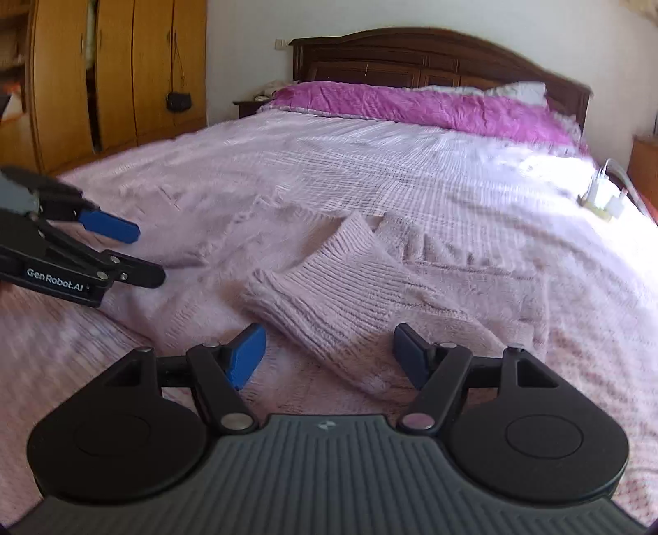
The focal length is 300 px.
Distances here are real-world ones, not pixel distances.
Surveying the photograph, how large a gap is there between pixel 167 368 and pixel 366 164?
513 mm

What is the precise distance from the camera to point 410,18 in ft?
5.00

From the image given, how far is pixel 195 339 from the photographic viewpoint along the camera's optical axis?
0.14 metres

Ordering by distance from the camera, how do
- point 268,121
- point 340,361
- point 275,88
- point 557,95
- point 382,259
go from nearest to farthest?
1. point 340,361
2. point 382,259
3. point 268,121
4. point 557,95
5. point 275,88

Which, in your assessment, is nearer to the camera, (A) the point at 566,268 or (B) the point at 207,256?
(B) the point at 207,256

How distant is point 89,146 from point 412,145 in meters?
1.96

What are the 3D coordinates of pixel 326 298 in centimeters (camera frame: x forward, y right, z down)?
(16.1, -0.1, 2.2)

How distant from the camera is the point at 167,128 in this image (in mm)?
2065

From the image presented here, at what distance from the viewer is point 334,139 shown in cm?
79.4

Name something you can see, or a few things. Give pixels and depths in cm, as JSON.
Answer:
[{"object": "pink sweater", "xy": [341, 304], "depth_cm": 15.8}, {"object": "bed", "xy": [370, 173], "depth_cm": 49.6}]

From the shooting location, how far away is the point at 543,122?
4.036 ft

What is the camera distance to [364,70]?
1743 millimetres

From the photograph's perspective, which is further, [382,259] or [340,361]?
[382,259]

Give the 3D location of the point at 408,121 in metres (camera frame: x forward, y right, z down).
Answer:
(1.292, 0.370, -0.629)

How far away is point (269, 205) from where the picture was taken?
0.35 metres

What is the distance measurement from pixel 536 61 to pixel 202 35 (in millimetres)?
2606

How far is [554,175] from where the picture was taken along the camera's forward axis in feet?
2.43

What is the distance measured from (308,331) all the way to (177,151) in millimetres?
717
